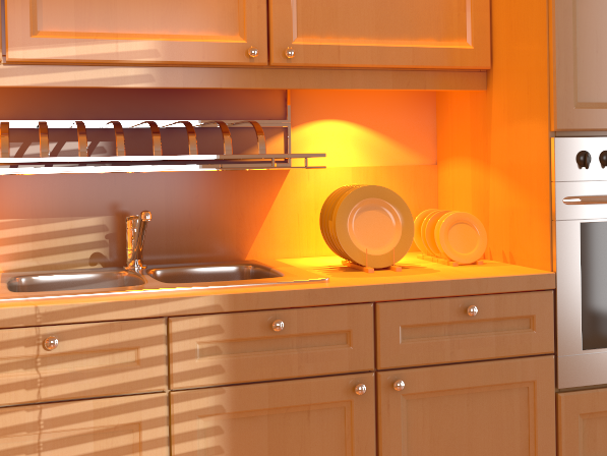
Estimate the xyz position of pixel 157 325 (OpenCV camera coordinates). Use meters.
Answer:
(-0.29, 0.19, 1.81)

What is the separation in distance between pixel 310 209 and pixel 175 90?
0.50 metres

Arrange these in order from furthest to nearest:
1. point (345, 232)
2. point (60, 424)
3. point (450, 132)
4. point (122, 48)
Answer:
point (450, 132) > point (345, 232) > point (122, 48) > point (60, 424)

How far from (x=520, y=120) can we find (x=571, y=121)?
0.50 feet

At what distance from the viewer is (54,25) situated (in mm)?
1978

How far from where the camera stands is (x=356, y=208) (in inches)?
86.8

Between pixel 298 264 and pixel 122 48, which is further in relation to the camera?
pixel 298 264

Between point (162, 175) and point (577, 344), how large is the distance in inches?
44.3

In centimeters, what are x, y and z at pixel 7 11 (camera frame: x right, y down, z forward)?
(-64, -47, 194)

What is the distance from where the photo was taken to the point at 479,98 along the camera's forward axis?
7.83 feet

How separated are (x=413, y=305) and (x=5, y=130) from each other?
99 centimetres

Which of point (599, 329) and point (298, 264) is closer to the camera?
point (599, 329)

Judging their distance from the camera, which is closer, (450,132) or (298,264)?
(298,264)

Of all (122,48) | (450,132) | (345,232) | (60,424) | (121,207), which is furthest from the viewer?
(450,132)

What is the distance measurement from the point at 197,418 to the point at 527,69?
1.12m

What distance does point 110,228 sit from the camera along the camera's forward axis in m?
2.36

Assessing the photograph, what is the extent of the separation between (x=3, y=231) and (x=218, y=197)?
56cm

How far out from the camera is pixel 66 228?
233 cm

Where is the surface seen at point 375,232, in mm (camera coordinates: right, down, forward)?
(177, 11, 2214)

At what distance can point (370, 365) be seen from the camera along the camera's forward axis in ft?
6.43

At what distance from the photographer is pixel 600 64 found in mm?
2109

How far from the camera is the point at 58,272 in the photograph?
86.6 inches

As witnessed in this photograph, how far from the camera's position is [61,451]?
70.1 inches
